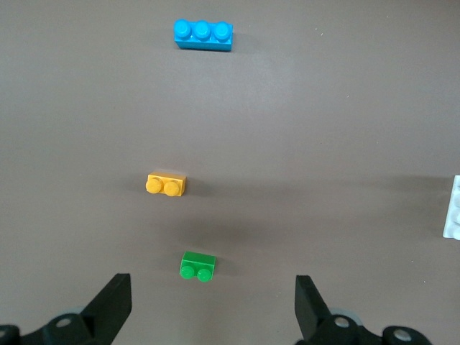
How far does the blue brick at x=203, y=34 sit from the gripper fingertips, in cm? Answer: 39.7
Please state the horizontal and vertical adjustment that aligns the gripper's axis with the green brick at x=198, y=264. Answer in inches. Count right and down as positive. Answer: [-2.2, 5.4]
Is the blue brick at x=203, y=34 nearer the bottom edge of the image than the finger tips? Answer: no
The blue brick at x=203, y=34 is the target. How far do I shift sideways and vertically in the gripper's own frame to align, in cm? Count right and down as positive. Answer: [-3.5, -26.0]
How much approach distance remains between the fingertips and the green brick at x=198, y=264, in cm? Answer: 35.1
